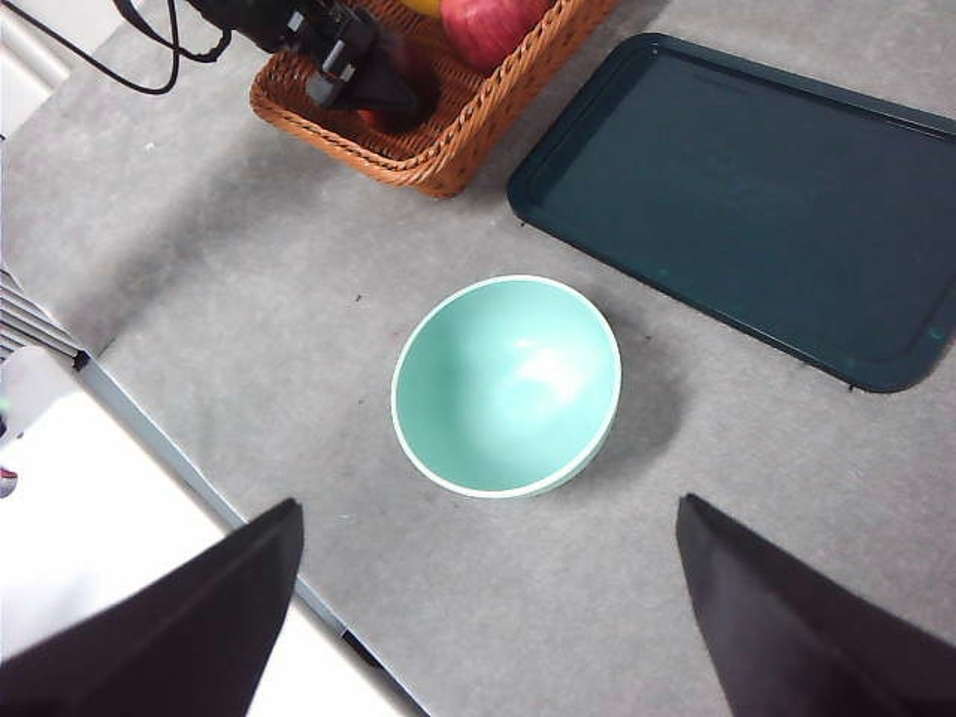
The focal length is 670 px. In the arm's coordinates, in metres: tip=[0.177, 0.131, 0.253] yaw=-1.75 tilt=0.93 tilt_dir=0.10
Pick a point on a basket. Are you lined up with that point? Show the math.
Basket: at (436, 157)
Going straight down, the gripper lands at: (656, 653)
Error right in the image: about -0.092 m
Error up in the image: about 0.270 m
Image right, in the arm's axes = (cos(yaw), sin(yaw)) = (cos(-1.75), sin(-1.75)) = (-0.178, -0.984)
Image up, in the arm's axes = (-sin(yaw), cos(yaw)) = (0.984, -0.178)
Move = error right * image right + error up * image up = -0.092 * (-0.178, -0.984) + 0.270 * (0.984, -0.178) = (0.282, 0.042) m
New position = tip + move = (0.177, 0.131) + (0.282, 0.042) = (0.459, 0.173) m
Length of the move = sqrt(0.282^2 + 0.042^2) = 0.285 m
Lined up (within 0.02 m)? 0.285 >= 0.02, so no
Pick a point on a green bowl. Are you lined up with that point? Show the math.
Green bowl: at (505, 381)
Going straight down, the gripper lands at: (656, 653)
Error right in the image: about -0.068 m
Error up in the image: about 0.145 m
Image right, in the arm's axes = (cos(yaw), sin(yaw)) = (cos(-1.75), sin(-1.75)) = (-0.178, -0.984)
Image up, in the arm's axes = (-sin(yaw), cos(yaw)) = (0.984, -0.178)
Move = error right * image right + error up * image up = -0.068 * (-0.178, -0.984) + 0.145 * (0.984, -0.178) = (0.155, 0.041) m
New position = tip + move = (0.177, 0.131) + (0.155, 0.041) = (0.332, 0.172) m
Length of the move = sqrt(0.155^2 + 0.041^2) = 0.160 m
Lined up (within 0.02 m)? 0.160 >= 0.02, so no
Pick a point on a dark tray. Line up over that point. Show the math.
Dark tray: at (781, 200)
Going straight down, the gripper lands at: (656, 653)
Error right in the image: about 0.099 m
Error up in the image: about 0.235 m
Image right, in the arm's axes = (cos(yaw), sin(yaw)) = (cos(-1.75), sin(-1.75)) = (-0.178, -0.984)
Image up, in the arm's axes = (-sin(yaw), cos(yaw)) = (0.984, -0.178)
Move = error right * image right + error up * image up = 0.099 * (-0.178, -0.984) + 0.235 * (0.984, -0.178) = (0.214, -0.139) m
New position = tip + move = (0.177, 0.131) + (0.214, -0.139) = (0.391, -0.008) m
Length of the move = sqrt(0.214^2 + (-0.139)^2) = 0.255 m
Already lined up (within 0.02 m)? 0.255 >= 0.02, so no
